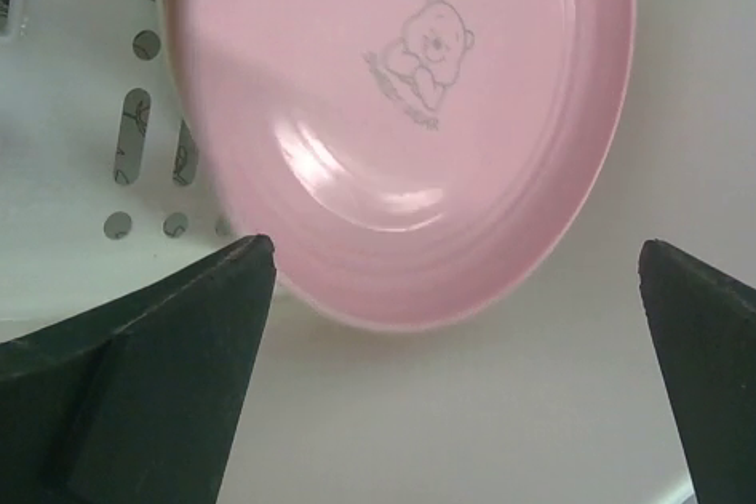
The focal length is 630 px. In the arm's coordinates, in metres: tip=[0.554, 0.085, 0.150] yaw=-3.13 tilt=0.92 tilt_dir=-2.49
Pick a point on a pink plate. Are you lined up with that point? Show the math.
Pink plate: pixel (395, 60)
Spot straight below the gripper: (284, 171)
Offset right in the image ≈ 0.046 m
Offset up in the image ≈ 0.028 m
Image right, in the arm's axes = (cos(yaw), sin(yaw)) = (cos(-3.13), sin(-3.13)) = (-1.000, -0.012)
Image up, in the arm's axes = (-sin(yaw), cos(yaw)) = (0.012, -1.000)
Move = offset right × image right + offset up × image up = 0.046 × (-1.000, -0.012) + 0.028 × (0.012, -1.000) = (-0.046, -0.029) m
New position = tip + move = (0.554, 0.085) + (-0.046, -0.029) = (0.508, 0.056) m
Length of the move = √((-0.046)² + (-0.029)²) = 0.054 m
Lined up (within 0.02 m)? 0.054 ≥ 0.02, so no
